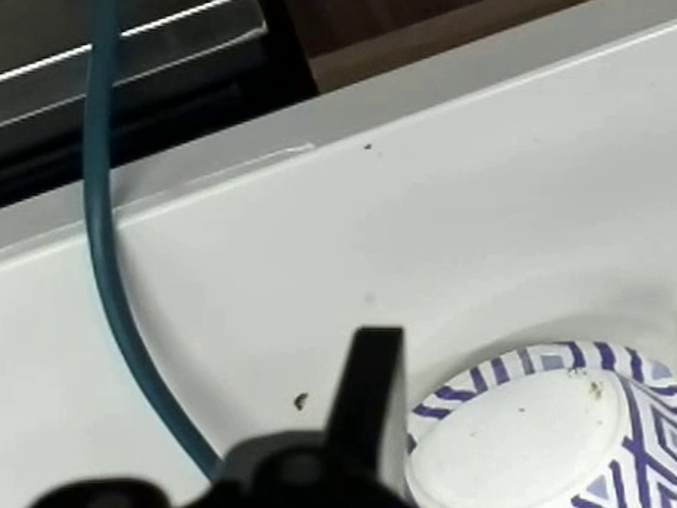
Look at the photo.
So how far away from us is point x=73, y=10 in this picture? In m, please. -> 0.433 m
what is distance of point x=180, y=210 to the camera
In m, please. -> 0.387 m
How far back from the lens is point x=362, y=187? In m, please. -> 0.395 m
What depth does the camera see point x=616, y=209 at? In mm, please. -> 420 mm
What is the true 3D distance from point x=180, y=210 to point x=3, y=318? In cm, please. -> 7.4 cm
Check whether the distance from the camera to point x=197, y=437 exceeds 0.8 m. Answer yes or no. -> No
